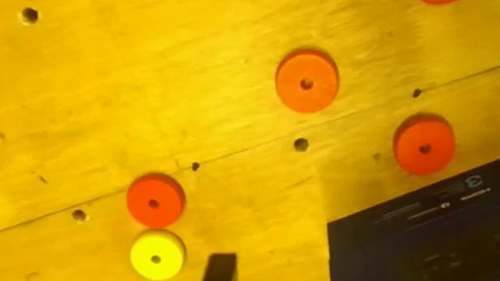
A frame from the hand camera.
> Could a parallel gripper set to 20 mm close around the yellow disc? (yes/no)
no
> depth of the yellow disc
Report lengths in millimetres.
405 mm
